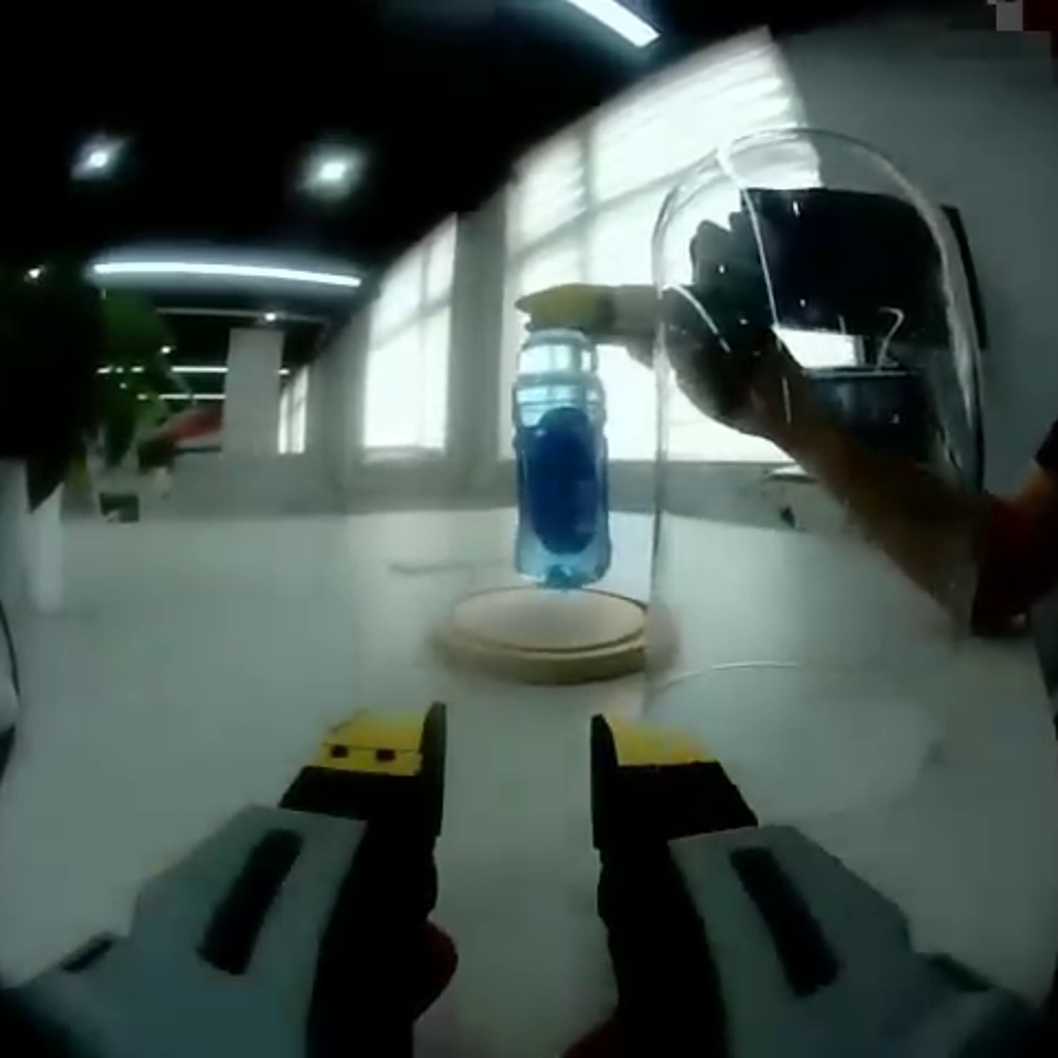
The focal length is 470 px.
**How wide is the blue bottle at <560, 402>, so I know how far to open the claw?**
6.1 cm

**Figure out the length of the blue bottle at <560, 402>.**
17.7 cm

